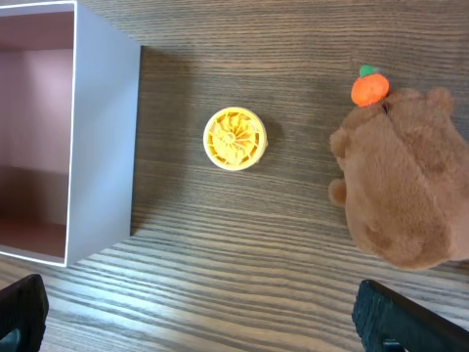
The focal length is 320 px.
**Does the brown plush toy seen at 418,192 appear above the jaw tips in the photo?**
yes

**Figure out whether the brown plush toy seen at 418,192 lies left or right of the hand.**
right

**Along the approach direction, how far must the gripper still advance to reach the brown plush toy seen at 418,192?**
7.3 cm

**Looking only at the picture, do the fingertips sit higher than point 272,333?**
yes

